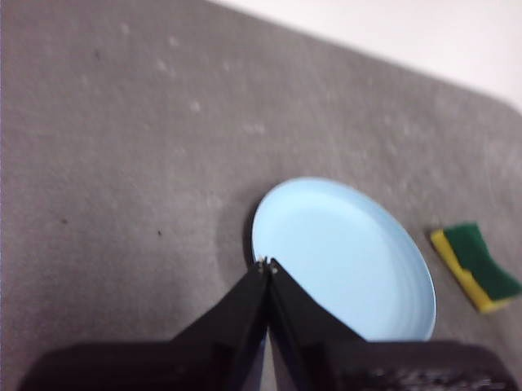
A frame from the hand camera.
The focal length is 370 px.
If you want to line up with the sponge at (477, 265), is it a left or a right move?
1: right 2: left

1

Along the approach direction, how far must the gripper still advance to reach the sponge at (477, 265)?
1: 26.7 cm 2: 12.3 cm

1

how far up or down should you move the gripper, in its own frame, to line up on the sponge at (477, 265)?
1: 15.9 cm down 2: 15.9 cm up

1

